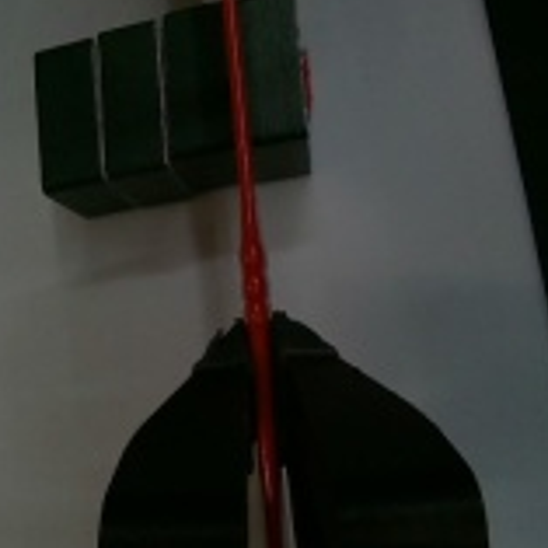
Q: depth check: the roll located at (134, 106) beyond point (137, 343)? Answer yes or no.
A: no
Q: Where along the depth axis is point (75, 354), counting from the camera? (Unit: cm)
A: 18 centimetres
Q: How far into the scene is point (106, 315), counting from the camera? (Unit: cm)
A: 18 centimetres
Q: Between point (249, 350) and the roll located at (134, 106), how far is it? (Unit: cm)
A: 7 centimetres
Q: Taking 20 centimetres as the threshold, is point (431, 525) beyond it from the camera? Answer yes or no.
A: no
